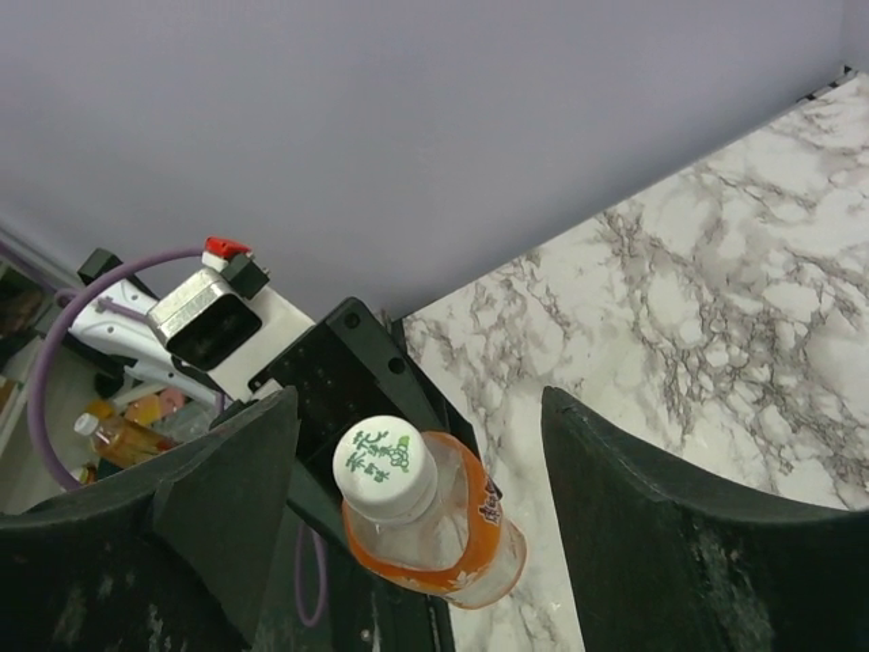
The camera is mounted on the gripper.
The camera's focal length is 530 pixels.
Q1. Express the location of the bottle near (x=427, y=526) relative to the camera as a 3D vector in inches, with the axes being x right, y down, z forward.
A1. (-0.2, 2.7, 7.3)

